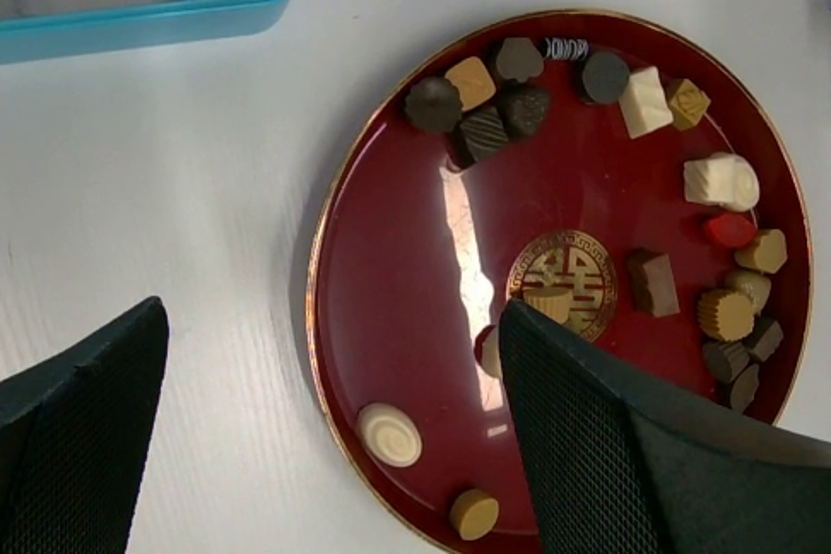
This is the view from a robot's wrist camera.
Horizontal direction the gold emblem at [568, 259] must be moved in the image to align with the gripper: left.
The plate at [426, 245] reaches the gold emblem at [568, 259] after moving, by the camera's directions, 8.2 cm right, 0.8 cm down and 2.1 cm forward.
